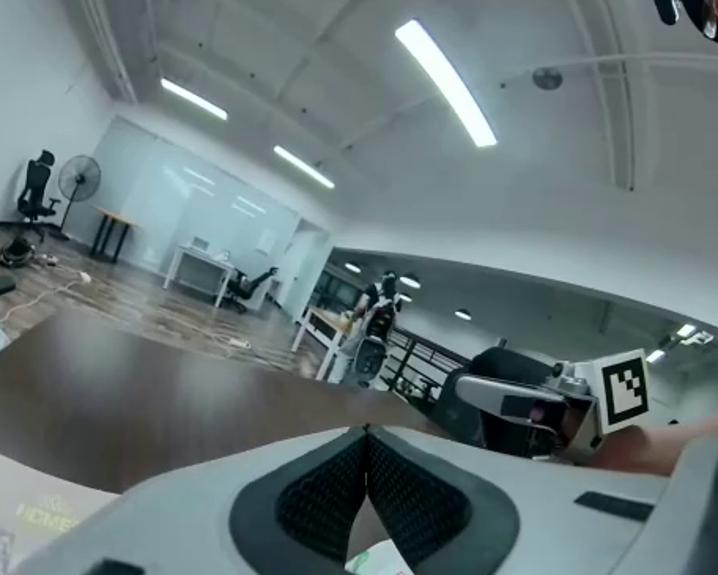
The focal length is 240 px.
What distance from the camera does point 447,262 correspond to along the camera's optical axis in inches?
125.22

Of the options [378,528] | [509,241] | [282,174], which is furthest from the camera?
[282,174]

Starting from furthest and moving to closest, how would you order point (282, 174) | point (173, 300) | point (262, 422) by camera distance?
point (282, 174)
point (173, 300)
point (262, 422)

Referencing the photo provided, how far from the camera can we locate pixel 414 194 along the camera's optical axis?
4.12 m

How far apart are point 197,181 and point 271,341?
3349 millimetres

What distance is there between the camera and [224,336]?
2.64m

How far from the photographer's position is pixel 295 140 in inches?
174.25

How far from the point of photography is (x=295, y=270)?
19.247 ft

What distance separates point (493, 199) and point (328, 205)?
361.0cm

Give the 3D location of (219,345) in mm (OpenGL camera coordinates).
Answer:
(-1528, -616, -2341)

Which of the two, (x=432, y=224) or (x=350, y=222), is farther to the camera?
(x=350, y=222)

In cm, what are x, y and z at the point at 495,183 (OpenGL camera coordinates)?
(186.7, 146.9, -295.3)

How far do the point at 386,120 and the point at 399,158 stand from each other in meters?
0.86

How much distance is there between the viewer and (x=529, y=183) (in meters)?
2.56

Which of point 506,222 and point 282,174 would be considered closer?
point 506,222

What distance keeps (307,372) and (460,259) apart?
2444 mm

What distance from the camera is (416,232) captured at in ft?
12.40

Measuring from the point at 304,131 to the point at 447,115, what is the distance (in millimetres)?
2512

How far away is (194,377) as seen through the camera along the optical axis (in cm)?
43.8

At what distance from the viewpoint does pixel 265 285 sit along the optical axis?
4791 mm

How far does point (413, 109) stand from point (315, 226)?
3.29m

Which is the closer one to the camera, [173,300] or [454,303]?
[173,300]

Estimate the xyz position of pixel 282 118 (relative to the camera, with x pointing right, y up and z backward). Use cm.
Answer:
(-132.3, 299.0, -369.6)
